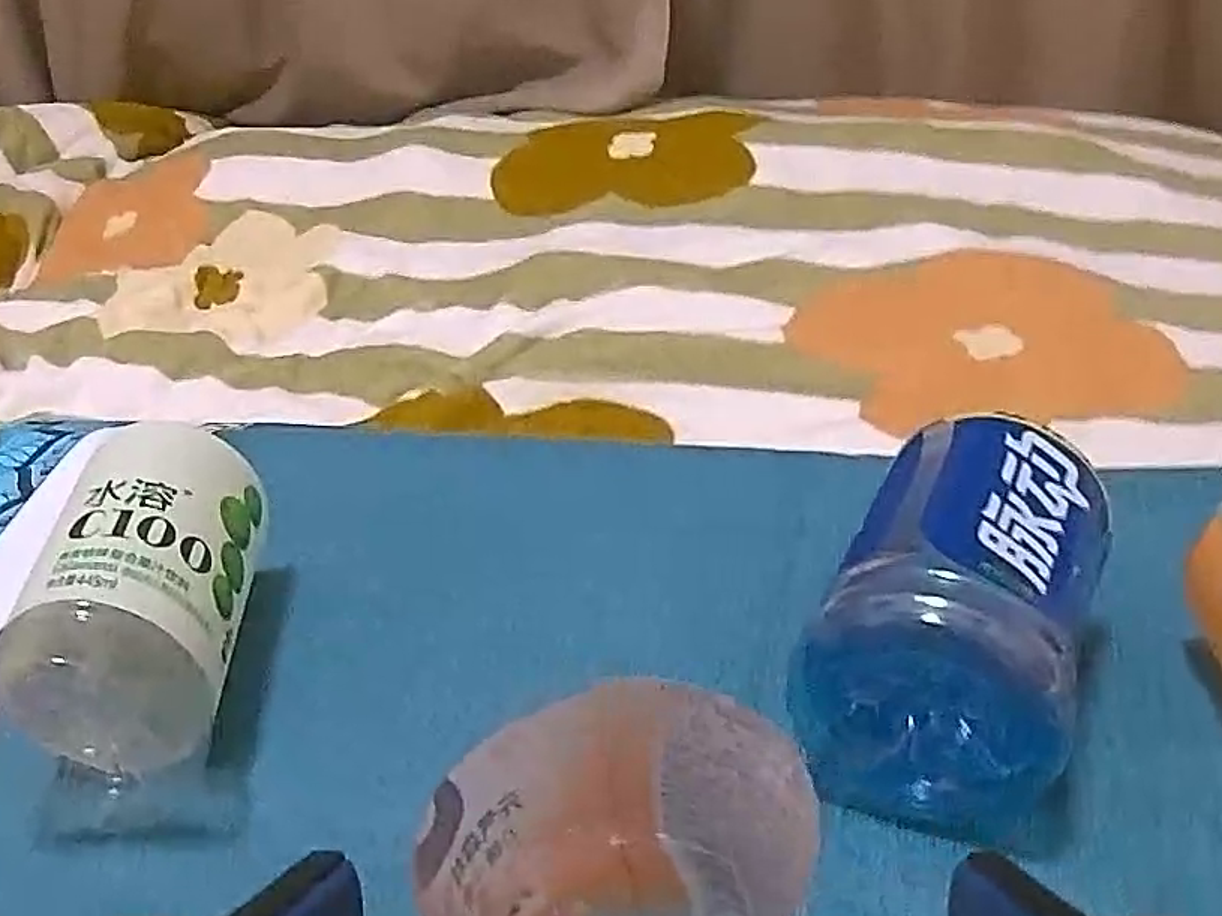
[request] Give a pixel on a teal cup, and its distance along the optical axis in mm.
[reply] There isn't a teal cup in this view.
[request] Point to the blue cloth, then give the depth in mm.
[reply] (x=570, y=568), 336 mm
